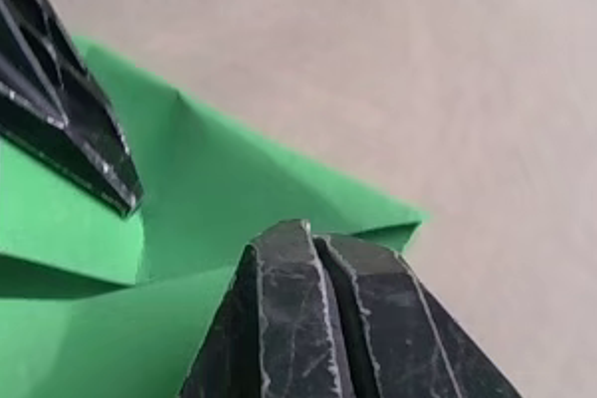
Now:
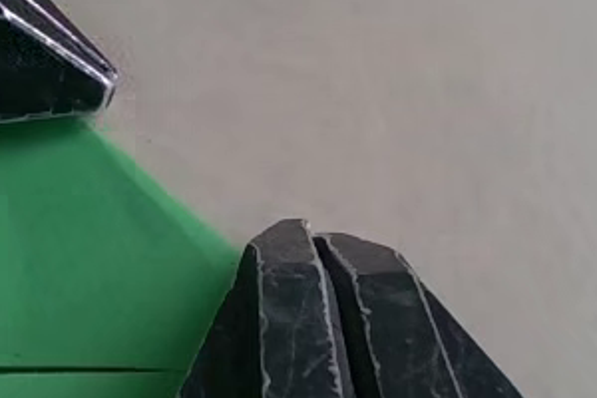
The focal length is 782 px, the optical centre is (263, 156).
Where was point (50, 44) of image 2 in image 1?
moved
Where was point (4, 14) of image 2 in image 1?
moved
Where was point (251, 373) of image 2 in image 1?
on the gripper
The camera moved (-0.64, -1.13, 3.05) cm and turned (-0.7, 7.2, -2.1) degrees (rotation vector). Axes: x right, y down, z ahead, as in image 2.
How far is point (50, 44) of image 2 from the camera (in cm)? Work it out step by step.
Match in image 1: it moved, so can't triangulate
Depth ≈ 10.4 cm
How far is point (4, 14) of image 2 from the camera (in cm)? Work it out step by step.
Match in image 1: it moved, so can't triangulate
Depth ≈ 10.2 cm
